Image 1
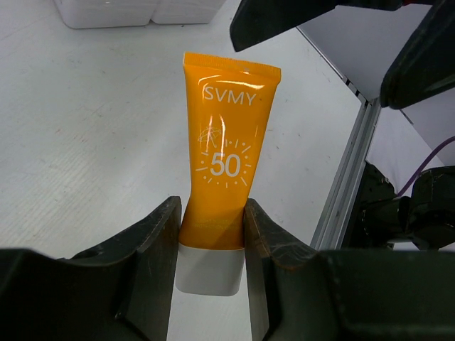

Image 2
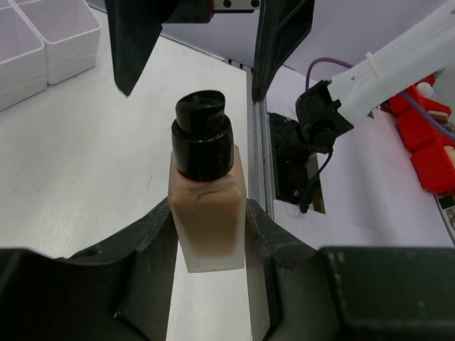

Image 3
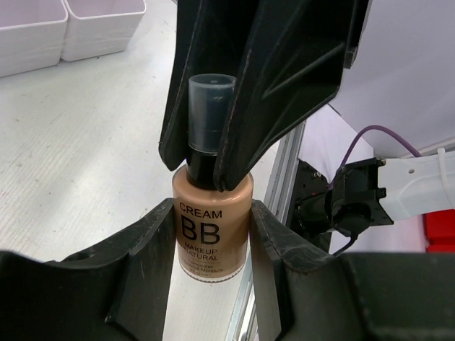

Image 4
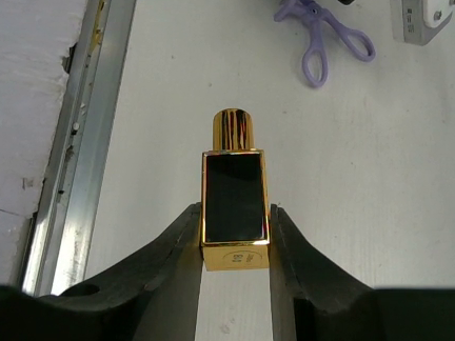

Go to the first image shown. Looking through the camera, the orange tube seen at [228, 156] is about 5.0 inches away.
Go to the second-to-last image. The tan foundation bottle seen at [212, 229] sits 4.8 inches from the camera.
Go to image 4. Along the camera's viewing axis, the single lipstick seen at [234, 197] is 5.5 inches out.
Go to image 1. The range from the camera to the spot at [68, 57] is 10.5 inches.
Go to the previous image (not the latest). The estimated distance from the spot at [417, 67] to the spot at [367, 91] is 3.6 inches.
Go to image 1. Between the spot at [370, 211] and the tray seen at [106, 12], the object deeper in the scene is the spot at [370, 211].
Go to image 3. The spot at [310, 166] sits 20.5 inches from the camera.
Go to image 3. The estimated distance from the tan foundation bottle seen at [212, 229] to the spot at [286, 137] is 16.9 inches.
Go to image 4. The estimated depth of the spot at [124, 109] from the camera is 12.7 inches.
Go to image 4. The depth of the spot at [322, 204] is 13.0 inches.
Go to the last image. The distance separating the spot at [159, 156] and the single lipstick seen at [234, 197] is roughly 7.4 inches.
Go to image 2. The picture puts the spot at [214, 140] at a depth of 3.9 inches.
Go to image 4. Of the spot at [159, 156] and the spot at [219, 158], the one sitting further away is the spot at [159, 156].
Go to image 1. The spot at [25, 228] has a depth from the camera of 8.4 inches.
